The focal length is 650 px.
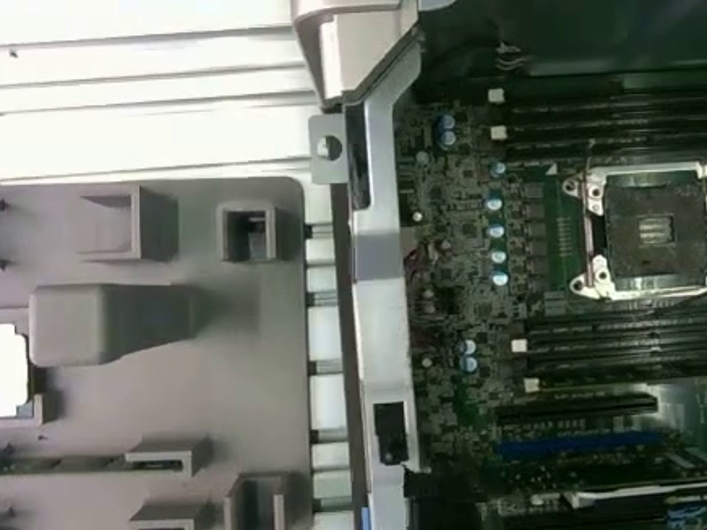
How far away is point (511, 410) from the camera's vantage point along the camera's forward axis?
0.35 metres

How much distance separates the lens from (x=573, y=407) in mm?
349

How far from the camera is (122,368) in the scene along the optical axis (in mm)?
376

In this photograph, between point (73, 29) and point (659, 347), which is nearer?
point (659, 347)

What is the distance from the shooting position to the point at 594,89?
0.35 metres

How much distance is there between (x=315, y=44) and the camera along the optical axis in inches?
9.15

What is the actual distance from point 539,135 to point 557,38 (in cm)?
6.3

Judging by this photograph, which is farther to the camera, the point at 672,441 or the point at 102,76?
the point at 102,76

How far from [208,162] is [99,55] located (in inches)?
3.60

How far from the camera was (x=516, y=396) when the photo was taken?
353 millimetres

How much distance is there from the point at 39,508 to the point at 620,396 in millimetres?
333

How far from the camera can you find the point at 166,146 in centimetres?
38.4

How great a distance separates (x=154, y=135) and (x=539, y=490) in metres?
0.29

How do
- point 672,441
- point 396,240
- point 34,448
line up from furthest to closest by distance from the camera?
point 34,448, point 672,441, point 396,240

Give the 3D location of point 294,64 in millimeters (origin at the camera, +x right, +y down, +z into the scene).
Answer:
(-35, -119, 382)

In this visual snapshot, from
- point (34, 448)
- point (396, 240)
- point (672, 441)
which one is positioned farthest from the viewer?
point (34, 448)

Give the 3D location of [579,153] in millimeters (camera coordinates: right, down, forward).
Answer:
(128, -63, 353)

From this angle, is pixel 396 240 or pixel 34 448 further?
pixel 34 448

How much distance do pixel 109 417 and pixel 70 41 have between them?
8.72 inches

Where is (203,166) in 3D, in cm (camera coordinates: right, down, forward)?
(-8.7, -5.8, 38.3)

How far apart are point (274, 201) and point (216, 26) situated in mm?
111

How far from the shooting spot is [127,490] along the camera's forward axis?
14.70 inches

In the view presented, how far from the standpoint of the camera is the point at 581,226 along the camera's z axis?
35.3 centimetres
